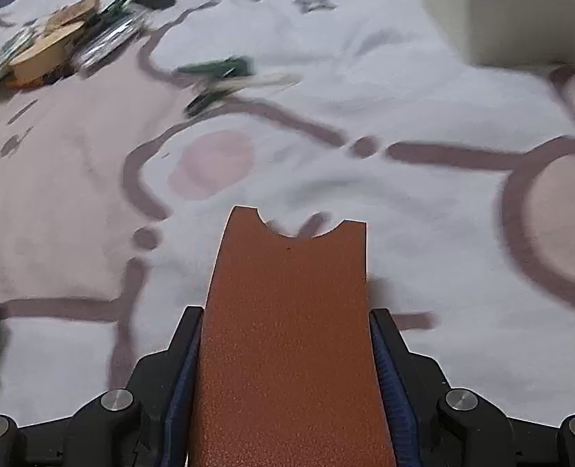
| depth of pixel x=526, y=446 (cm) | 6.6 |
| camera-to-brown leather case located at x=291, y=378 distance (cm) | 9.2 |
| real distance the brown leather case located at x=291, y=378 to pixel x=305, y=307 (cm) | 2.2 |
| farthest of pixel x=106, y=306 and pixel x=305, y=307 | pixel x=106, y=306 |
| pixel x=509, y=156 z-depth (cm) | 16.2 |
| range to pixel x=491, y=12 (cm) | 18.8 |
| farther from lens, pixel x=271, y=295 or pixel x=209, y=226 | pixel x=209, y=226 |
| distance from pixel x=509, y=156 to pixel x=491, y=12 (cm) | 9.1 |
